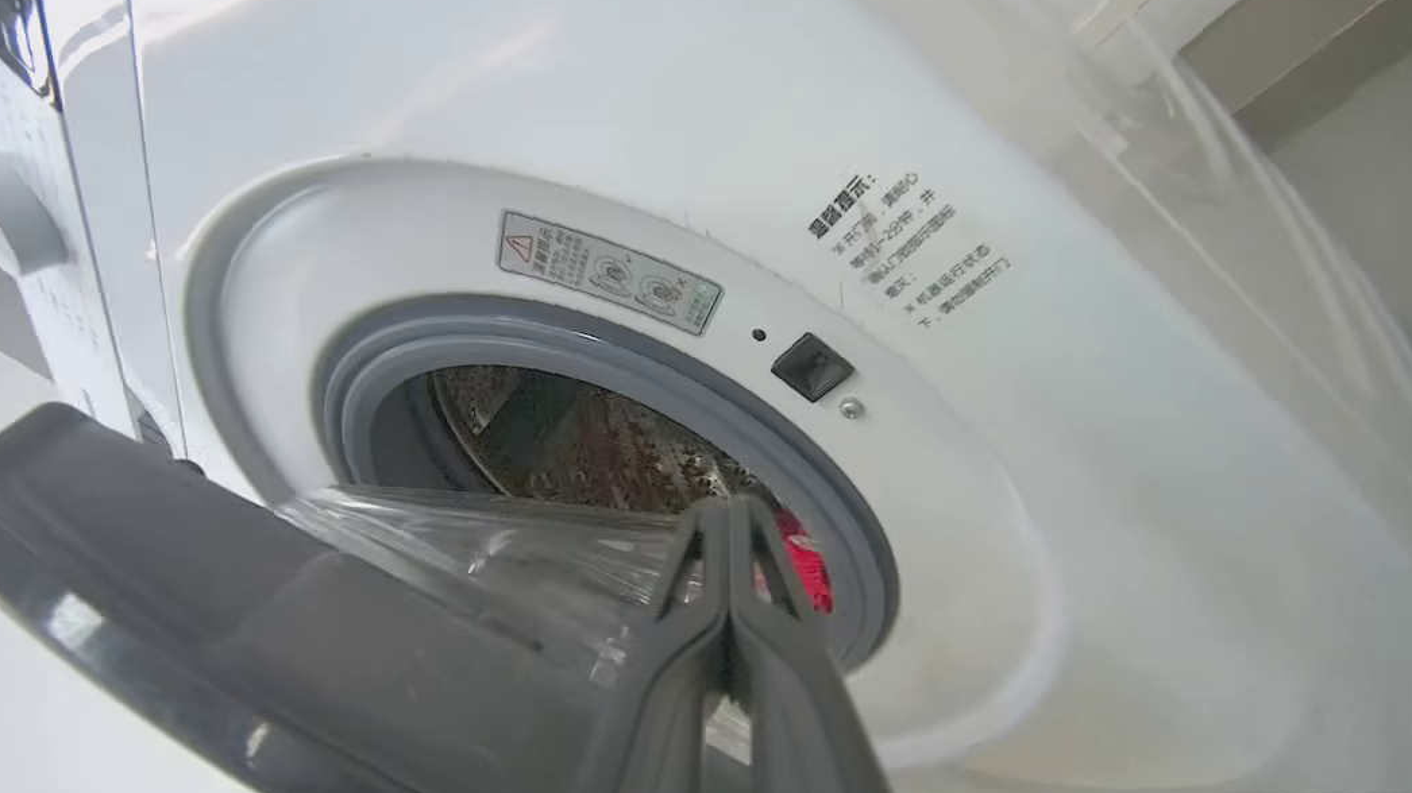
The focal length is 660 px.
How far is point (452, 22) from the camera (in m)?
0.168
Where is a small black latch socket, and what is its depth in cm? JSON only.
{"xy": [813, 367], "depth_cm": 23.7}
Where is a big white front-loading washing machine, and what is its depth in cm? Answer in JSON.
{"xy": [652, 88], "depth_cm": 16.5}
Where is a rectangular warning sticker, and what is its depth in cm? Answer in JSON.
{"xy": [610, 271], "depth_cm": 23.5}
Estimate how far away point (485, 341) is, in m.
0.276
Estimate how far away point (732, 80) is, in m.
0.158
